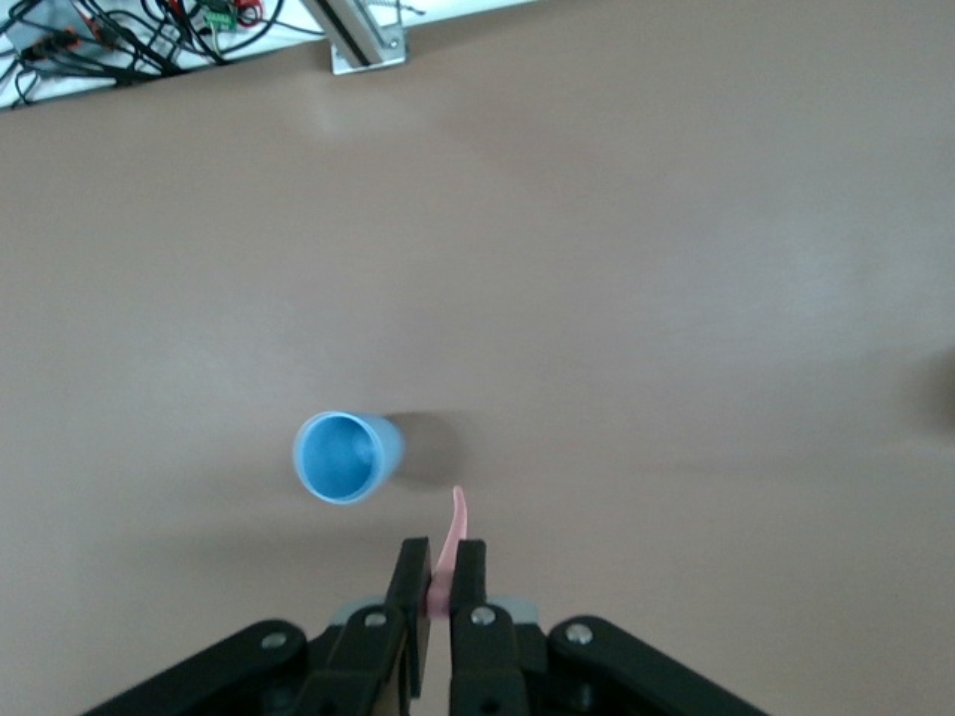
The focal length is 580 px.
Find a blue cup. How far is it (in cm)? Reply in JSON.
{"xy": [346, 454], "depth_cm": 56.8}
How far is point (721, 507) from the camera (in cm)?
53.6
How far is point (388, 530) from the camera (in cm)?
59.3
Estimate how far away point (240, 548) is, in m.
0.62
